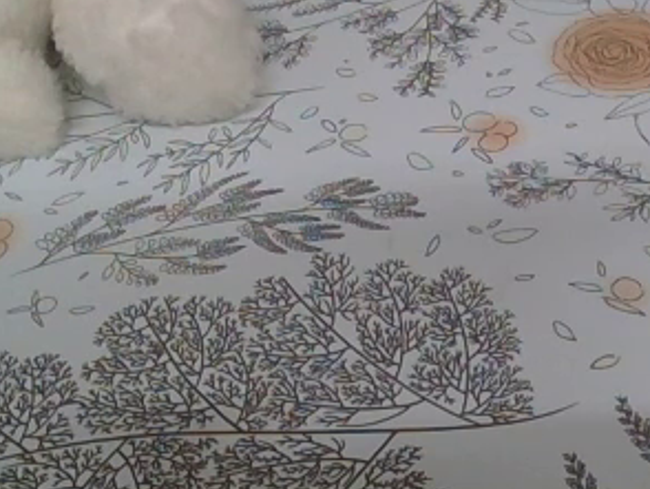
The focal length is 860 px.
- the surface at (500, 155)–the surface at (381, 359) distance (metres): 0.073
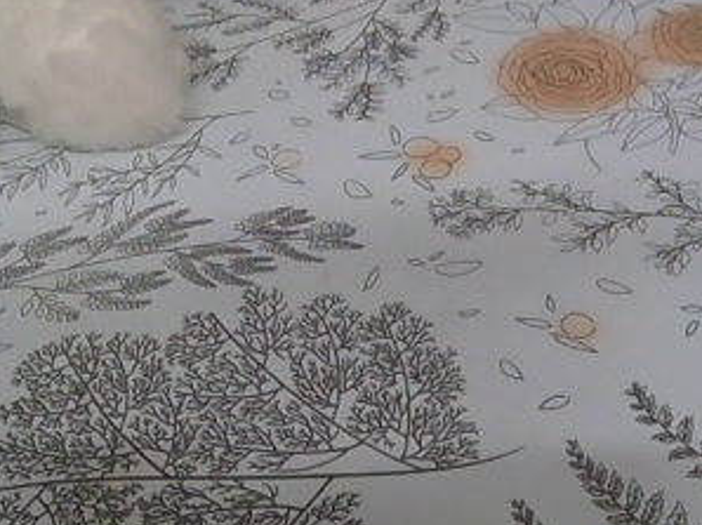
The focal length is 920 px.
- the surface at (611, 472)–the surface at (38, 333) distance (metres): 0.137
